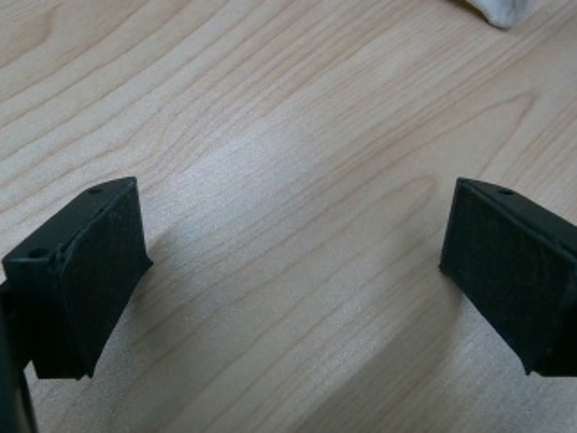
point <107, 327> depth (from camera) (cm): 6.8
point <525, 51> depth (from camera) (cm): 13.8
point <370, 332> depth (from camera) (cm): 9.6
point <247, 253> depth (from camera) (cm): 10.3
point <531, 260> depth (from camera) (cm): 6.7
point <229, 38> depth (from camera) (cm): 13.3
